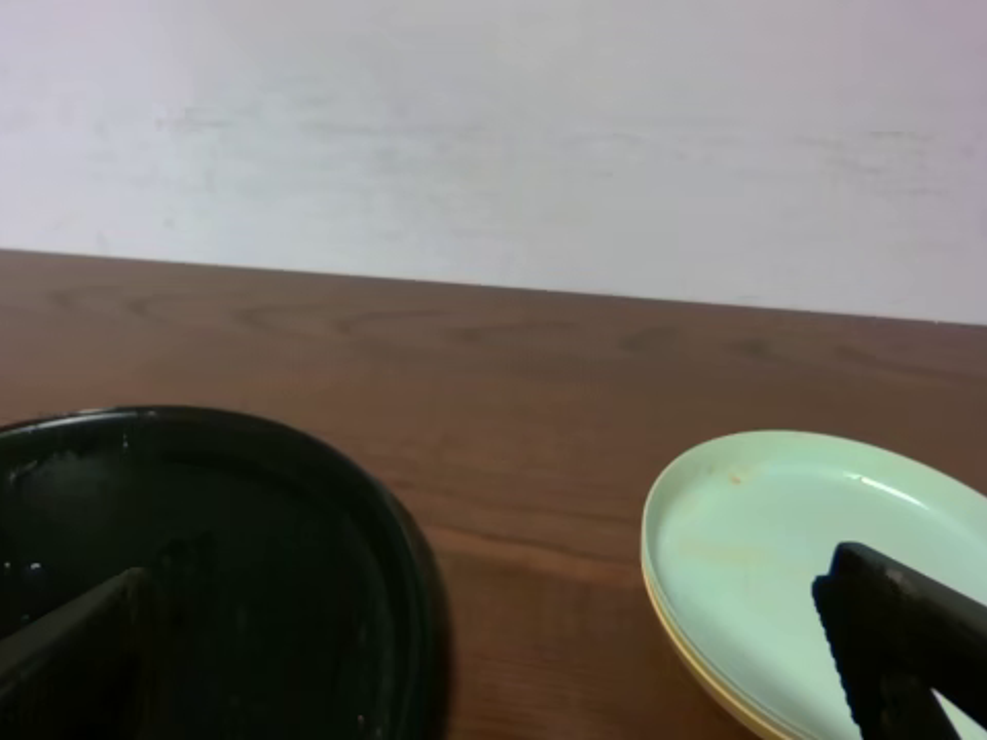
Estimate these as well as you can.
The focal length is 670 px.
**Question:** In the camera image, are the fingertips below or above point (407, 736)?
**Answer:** Above

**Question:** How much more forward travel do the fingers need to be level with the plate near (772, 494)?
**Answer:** Around 216 millimetres

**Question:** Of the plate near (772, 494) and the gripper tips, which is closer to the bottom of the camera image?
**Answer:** The gripper tips

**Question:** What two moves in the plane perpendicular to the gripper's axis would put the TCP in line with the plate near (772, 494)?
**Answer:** Right by 153 millimetres, down by 133 millimetres

